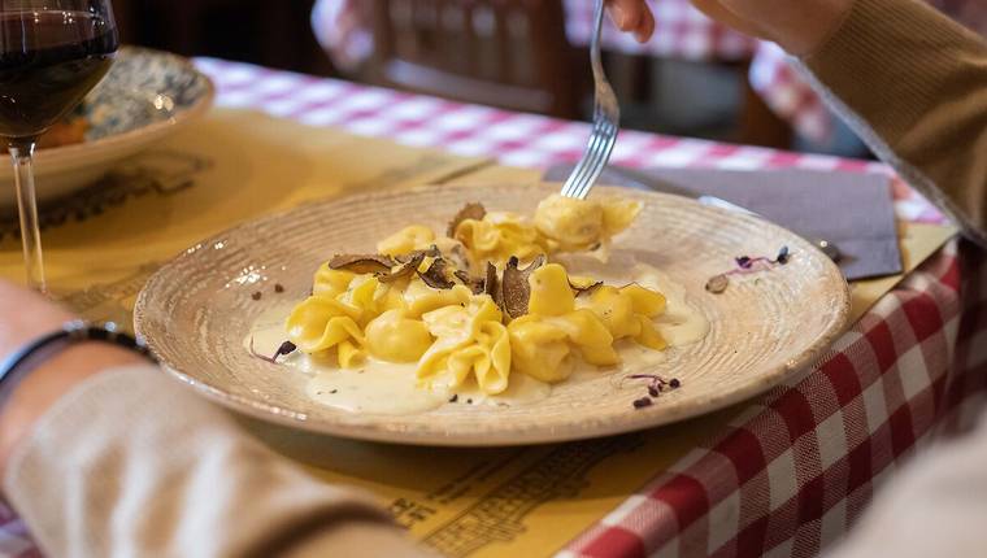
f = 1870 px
Question: the depth at the shaved black truffle slice at <362, 264>?
Answer: 73 centimetres

Question: What depth does the camera see the dark gray napkin at?
Answer: 87 centimetres

